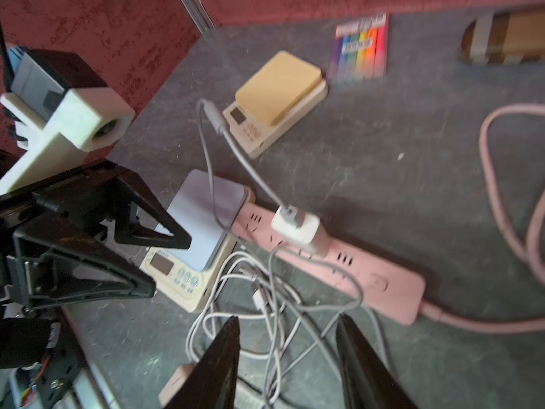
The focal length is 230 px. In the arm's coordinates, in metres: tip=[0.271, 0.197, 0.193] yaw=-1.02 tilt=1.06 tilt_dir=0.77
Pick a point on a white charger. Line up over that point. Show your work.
White charger: at (295, 228)
Spot straight below the gripper: (348, 345)
Gap right in the picture ≈ -0.025 m
Gap up in the picture ≈ 0.086 m
Picture right, in the arm's axes = (cos(yaw), sin(yaw)) = (cos(-1.02), sin(-1.02)) = (0.523, -0.852)
Picture up, in the arm's axes = (-sin(yaw), cos(yaw)) = (0.852, 0.523)
Move = gap right × picture right + gap up × picture up = -0.025 × (0.523, -0.852) + 0.086 × (0.852, 0.523) = (0.060, 0.066) m
Target = tip + move = (0.271, 0.197) + (0.060, 0.066) = (0.331, 0.263) m
Distance to move = √(0.060² + 0.066²) = 0.089 m
Lined up before moving (within 0.02 m)? 0.089 ≥ 0.02, so no
